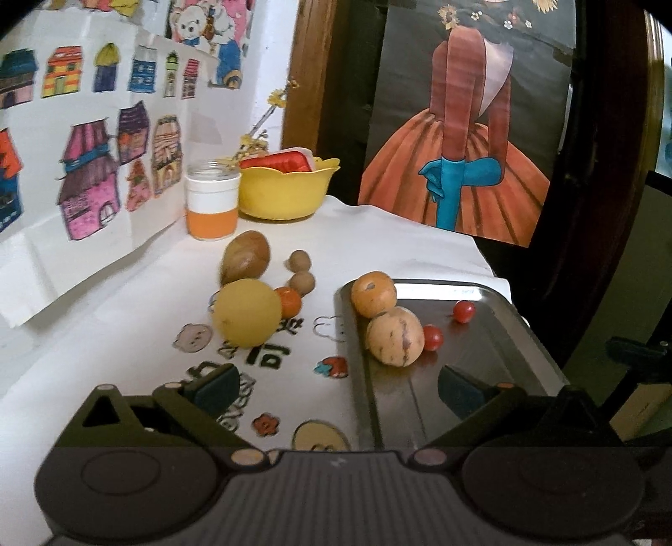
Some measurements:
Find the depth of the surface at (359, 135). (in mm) Maybe 783 mm.
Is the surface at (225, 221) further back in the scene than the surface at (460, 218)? no
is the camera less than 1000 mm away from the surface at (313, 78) yes
